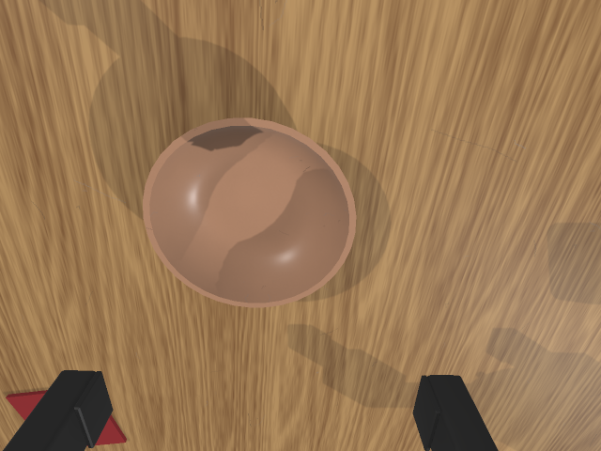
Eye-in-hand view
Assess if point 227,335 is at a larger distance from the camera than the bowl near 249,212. yes
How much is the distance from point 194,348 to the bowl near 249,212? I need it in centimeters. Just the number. 11.0
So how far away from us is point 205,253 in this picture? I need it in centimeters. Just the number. 18.6
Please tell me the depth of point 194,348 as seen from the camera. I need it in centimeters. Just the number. 23.5
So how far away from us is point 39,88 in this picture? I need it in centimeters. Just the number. 16.0
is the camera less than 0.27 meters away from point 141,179 yes
